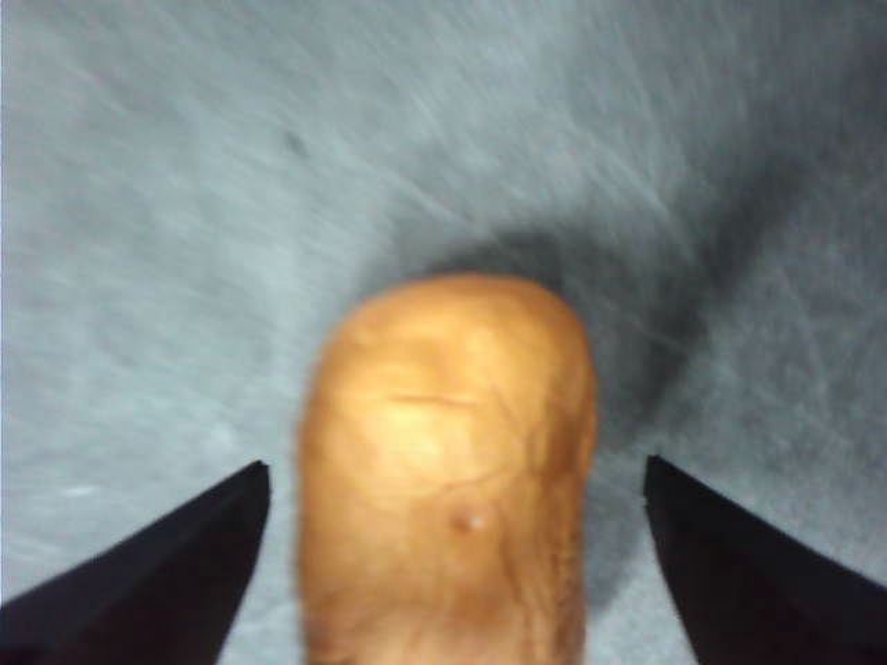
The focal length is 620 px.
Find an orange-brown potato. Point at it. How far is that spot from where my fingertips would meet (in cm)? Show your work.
Where the fingertips would meet: at (459, 480), depth ≈ 12.3 cm
Orange-brown potato: at (448, 428), depth ≈ 8.5 cm
Forward = object depth − fingertip depth = 8.5 − 12.3 = -3.8 cm
Right of the fingertips ≈ -0.2 cm
Down from the fingertips ≈ -1.6 cm
Straight-line distance = √(forward² + right² + down²) = √((-3.8)² + (-0.2)² + (-1.6)²) = 4.1 cm
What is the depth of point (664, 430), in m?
0.127
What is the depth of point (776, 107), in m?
0.114
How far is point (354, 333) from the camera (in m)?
0.099
